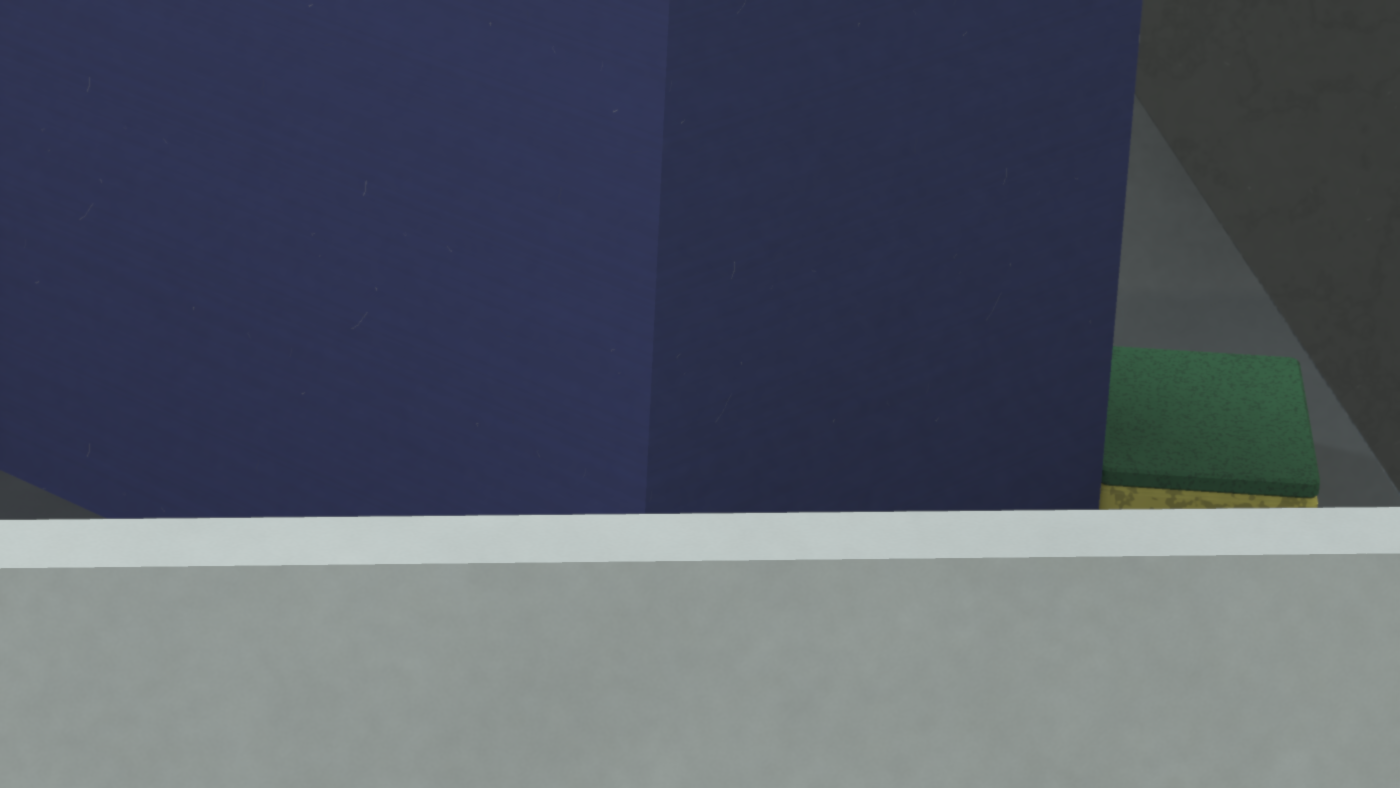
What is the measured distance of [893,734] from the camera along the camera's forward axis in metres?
0.850

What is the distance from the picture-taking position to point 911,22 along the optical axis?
1297 millimetres

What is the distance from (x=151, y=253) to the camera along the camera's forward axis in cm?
138.4

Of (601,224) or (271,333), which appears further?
(271,333)

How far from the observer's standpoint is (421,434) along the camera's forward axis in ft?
4.348

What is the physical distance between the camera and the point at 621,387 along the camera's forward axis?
1.267 metres

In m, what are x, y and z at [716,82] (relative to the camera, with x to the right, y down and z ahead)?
(0.004, -0.080, 1.243)

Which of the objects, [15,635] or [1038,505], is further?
[1038,505]

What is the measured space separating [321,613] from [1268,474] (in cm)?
64.9

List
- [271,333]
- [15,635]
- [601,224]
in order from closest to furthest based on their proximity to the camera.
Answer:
[15,635]
[601,224]
[271,333]

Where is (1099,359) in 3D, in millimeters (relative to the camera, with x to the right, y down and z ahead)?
(116, -10, 1411)

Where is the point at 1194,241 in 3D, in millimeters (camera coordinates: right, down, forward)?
(172, -53, 1693)

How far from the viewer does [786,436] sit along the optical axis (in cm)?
130.9

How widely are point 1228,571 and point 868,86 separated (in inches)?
18.16

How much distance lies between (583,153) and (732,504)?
10.9cm

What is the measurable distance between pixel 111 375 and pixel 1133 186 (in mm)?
471

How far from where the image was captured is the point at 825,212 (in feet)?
4.243

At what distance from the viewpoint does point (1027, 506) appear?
4.611ft

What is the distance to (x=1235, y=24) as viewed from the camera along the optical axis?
10.108 ft

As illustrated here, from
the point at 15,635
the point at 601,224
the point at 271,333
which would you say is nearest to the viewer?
the point at 15,635

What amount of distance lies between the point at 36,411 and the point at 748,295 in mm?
265

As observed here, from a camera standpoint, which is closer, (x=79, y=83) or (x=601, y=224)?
(x=601, y=224)

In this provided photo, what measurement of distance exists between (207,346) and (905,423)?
20.0 centimetres
